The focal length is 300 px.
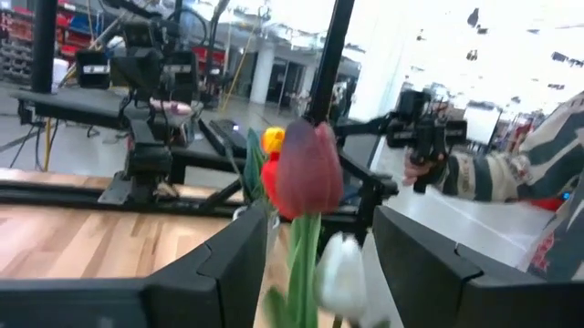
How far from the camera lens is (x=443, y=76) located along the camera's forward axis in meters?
4.227

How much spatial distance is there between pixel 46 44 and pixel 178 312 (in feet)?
3.528

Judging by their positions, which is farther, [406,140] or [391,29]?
[391,29]

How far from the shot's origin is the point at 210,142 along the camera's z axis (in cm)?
107.8

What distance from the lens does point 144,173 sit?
65.0 cm

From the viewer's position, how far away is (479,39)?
392.9 cm

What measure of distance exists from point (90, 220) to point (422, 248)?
2.229 feet

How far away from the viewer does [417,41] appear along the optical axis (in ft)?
13.827

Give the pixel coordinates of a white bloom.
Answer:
[340,282]

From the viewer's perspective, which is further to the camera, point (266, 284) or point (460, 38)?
point (460, 38)

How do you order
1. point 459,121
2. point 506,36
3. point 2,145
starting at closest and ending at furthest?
point 459,121, point 2,145, point 506,36

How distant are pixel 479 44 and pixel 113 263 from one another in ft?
15.753

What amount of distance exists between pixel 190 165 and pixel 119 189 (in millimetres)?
283

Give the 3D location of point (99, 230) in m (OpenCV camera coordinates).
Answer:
(-0.373, 0.123, 0.559)

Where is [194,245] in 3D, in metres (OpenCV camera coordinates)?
(-0.199, 0.158, 0.589)

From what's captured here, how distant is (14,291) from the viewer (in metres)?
0.034

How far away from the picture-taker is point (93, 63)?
1.552ft

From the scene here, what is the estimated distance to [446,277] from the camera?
2.49 inches
